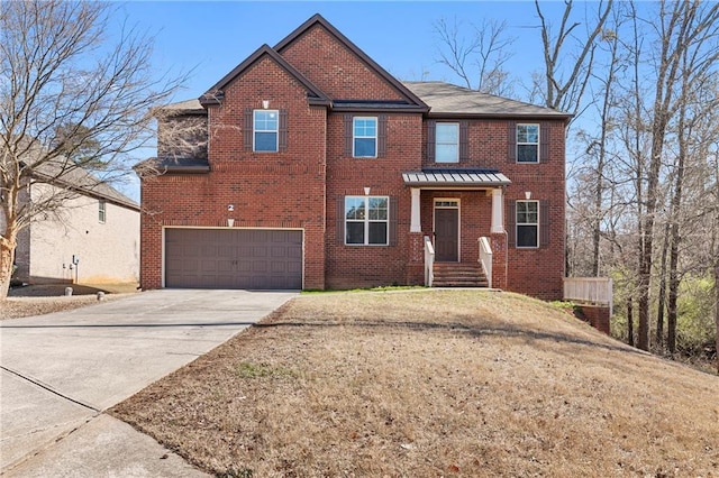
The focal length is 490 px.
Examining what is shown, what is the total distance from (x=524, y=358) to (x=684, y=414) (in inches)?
79.3

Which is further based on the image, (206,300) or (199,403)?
(206,300)

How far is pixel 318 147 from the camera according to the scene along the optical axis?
15.8 meters

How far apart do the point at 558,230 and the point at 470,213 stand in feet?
10.2

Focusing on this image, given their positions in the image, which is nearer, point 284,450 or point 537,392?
point 284,450

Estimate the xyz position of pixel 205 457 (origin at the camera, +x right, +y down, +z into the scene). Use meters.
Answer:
(-1.19, 1.68, 3.77)

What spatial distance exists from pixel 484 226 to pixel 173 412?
13.6m

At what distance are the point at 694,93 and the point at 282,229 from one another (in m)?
14.7

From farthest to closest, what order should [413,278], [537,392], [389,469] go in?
[413,278]
[537,392]
[389,469]

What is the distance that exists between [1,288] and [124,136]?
4747 millimetres

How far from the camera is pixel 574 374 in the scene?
662 centimetres

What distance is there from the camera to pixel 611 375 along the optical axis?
6.94 m

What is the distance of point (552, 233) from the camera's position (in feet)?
54.9

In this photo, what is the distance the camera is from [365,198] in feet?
53.5

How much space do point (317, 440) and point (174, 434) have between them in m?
1.18

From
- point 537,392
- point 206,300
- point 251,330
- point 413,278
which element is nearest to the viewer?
point 537,392

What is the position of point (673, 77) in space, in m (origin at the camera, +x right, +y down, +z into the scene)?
(11.94, -6.13, 18.67)

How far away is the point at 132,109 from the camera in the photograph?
12547mm

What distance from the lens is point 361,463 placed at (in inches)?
149

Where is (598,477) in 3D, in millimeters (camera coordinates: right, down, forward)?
(1898, 1898, 3904)

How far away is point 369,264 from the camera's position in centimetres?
1609

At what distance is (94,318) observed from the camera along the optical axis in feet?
31.4

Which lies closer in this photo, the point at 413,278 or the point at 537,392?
the point at 537,392
